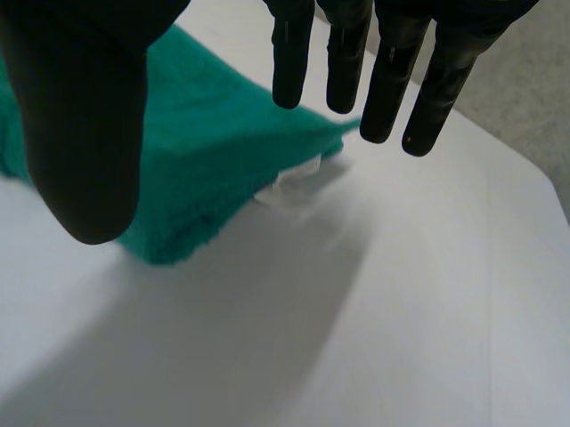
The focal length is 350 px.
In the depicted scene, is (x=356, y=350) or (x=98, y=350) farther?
(x=356, y=350)

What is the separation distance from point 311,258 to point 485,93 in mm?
541

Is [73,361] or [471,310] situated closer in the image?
[73,361]

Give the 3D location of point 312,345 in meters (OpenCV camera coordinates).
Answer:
(0.014, 0.061, 0.158)

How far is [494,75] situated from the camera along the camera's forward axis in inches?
21.82

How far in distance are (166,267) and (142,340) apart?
33mm

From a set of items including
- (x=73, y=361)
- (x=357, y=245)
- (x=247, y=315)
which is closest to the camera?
(x=73, y=361)

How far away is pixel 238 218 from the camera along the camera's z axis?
0.189 meters

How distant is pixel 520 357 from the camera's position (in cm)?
21.6

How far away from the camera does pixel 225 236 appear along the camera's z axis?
6.98 inches

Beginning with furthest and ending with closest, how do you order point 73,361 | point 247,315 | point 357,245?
1. point 357,245
2. point 247,315
3. point 73,361

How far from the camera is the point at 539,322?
9.94 inches

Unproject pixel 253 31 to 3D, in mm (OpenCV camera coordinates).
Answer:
(-37, -235, 457)

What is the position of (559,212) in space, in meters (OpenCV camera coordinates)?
(0.372, 0.002, 0.465)

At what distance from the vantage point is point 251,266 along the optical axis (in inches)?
6.76

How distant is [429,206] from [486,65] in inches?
15.84

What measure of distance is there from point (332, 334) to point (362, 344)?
0.67 inches

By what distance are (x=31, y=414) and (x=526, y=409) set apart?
0.228 meters

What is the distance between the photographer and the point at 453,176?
0.362m

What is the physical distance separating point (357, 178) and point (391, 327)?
0.400 ft

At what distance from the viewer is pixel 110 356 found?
0.397ft

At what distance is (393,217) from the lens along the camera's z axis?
0.255 metres

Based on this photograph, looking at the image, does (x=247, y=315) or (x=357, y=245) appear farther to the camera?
(x=357, y=245)
